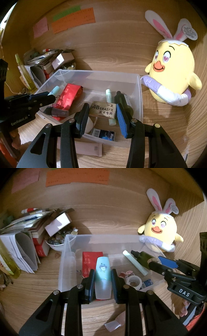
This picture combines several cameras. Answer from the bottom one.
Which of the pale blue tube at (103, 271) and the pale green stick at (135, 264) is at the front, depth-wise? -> The pale blue tube, it seems.
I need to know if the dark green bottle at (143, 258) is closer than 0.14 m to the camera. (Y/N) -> N
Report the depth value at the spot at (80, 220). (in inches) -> Roughly 10.6 in from the viewpoint.
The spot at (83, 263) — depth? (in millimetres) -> 189 mm, roughly.
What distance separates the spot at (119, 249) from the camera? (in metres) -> It's roughly 0.257 m from the lens.
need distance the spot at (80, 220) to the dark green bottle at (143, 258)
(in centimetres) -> 25.1 cm
